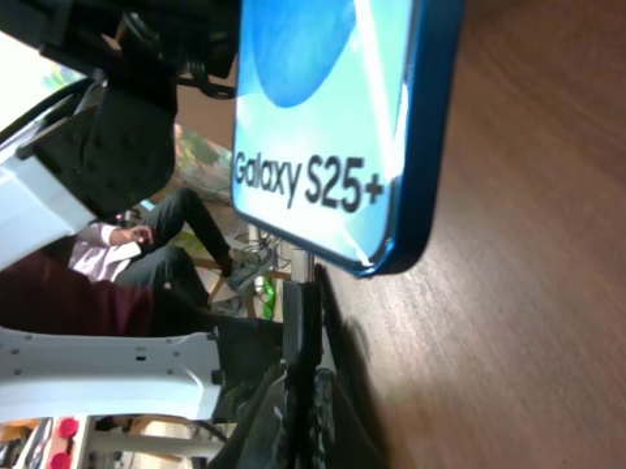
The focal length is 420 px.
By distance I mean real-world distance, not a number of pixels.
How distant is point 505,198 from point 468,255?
64 millimetres

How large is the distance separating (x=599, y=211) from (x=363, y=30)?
340mm

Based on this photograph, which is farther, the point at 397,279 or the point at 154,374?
the point at 397,279

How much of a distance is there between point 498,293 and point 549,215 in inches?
3.13

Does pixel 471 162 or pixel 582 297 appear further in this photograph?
pixel 471 162

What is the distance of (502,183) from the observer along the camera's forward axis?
16.18 inches

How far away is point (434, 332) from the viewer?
16.28 inches

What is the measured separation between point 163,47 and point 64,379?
266 millimetres

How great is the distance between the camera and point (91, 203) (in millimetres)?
233

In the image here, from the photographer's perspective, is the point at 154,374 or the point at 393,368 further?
the point at 393,368

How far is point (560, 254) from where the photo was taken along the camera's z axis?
34.3 cm

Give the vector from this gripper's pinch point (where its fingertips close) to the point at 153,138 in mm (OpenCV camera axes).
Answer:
(-83, -85, 126)

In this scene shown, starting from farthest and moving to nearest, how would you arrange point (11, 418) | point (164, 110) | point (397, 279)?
point (397, 279) > point (11, 418) > point (164, 110)

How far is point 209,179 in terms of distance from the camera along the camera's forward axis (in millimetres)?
2360

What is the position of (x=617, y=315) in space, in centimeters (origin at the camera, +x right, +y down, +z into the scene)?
(21.3, 5.7, 29.6)

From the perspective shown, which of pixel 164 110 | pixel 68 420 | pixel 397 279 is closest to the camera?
pixel 164 110

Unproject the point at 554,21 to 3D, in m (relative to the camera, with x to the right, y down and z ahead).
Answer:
(0.246, -0.217, 0.428)

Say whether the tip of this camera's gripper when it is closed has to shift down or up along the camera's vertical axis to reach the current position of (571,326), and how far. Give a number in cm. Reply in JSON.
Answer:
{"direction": "down", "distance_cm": 3.4}

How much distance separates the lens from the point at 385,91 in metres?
0.062

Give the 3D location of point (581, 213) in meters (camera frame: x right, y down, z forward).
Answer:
(0.216, -0.017, 0.341)

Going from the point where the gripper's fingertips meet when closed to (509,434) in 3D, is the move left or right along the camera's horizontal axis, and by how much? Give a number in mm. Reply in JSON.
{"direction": "right", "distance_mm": 153}

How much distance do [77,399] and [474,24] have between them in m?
0.587

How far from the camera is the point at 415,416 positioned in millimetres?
399

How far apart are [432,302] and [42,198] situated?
1.138ft

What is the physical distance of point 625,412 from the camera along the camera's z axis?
0.275 metres

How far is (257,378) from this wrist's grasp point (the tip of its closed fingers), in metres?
0.302

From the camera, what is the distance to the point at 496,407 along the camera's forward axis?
34.2 cm
